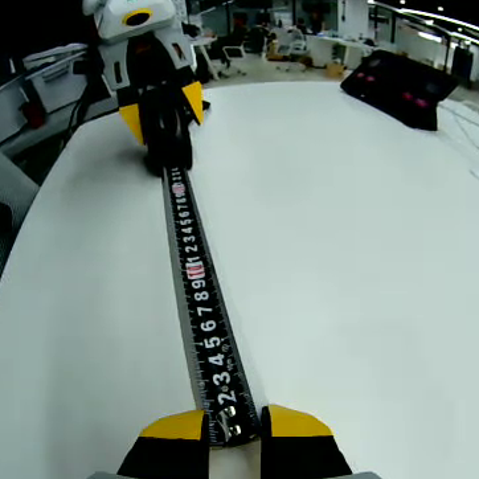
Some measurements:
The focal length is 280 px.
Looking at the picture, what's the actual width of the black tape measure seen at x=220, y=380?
About 27 mm

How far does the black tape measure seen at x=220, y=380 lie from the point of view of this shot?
About 129 mm

